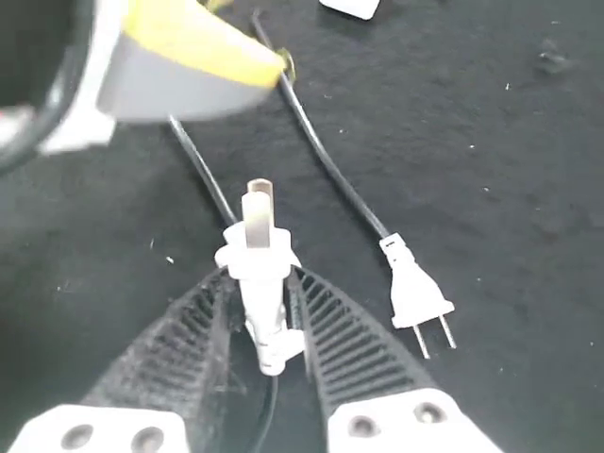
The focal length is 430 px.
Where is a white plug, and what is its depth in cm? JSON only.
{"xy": [420, 302], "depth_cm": 17.9}
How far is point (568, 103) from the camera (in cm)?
23.1
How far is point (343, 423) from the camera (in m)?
0.07
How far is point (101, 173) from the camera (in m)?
0.19
